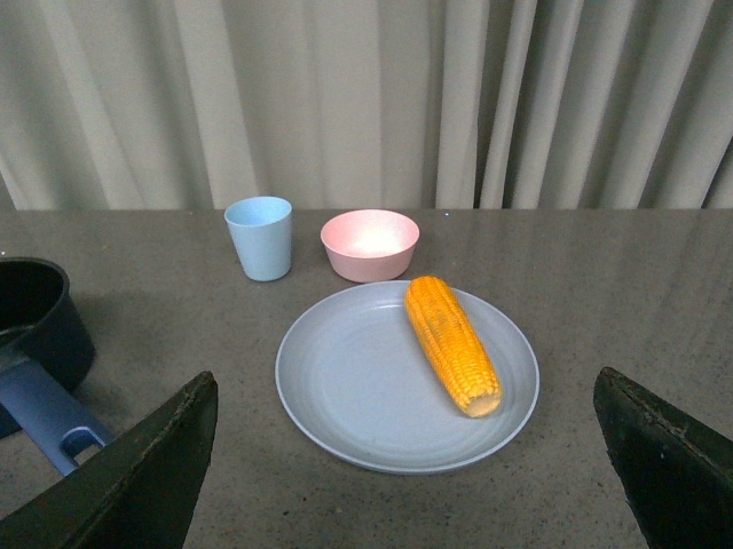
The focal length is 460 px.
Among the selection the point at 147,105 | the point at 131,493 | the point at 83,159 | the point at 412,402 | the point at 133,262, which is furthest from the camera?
the point at 83,159

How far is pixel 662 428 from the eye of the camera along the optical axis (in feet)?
0.26

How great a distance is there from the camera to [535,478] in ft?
1.09

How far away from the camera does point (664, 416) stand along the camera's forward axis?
0.263 feet

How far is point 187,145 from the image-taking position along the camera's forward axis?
0.70 metres

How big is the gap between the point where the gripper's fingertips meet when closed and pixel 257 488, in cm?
27.8

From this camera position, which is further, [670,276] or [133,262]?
[133,262]

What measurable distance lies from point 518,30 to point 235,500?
601 millimetres

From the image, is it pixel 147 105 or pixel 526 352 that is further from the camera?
pixel 147 105

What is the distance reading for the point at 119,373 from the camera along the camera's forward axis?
430 millimetres

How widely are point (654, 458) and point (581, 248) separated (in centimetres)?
58.9

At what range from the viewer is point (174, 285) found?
55.2 centimetres

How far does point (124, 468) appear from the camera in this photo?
0.226 ft

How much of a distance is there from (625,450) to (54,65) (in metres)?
0.80

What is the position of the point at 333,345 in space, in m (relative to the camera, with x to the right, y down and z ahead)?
(-0.032, 0.065, 0.446)

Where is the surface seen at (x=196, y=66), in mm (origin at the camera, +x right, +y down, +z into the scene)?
(-226, -284, 601)

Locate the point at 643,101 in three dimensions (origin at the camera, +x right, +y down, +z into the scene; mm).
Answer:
(390, -253, 637)

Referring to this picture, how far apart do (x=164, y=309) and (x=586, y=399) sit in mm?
442

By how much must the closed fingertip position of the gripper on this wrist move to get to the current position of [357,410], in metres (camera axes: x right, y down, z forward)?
(-0.015, 0.087, 0.284)

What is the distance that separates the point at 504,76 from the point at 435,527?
552 millimetres

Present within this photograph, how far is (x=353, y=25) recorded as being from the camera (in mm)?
566

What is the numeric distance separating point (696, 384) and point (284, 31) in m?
0.62

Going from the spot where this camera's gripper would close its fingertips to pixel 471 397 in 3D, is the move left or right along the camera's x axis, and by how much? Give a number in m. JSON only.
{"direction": "right", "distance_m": 0.073}

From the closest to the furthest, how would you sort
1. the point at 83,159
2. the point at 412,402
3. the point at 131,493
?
1. the point at 131,493
2. the point at 412,402
3. the point at 83,159

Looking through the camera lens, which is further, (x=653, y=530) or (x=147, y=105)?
(x=147, y=105)

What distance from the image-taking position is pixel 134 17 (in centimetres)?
58.4

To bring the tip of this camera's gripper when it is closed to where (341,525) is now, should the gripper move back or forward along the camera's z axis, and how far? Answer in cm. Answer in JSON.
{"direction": "forward", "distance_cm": 20.6}
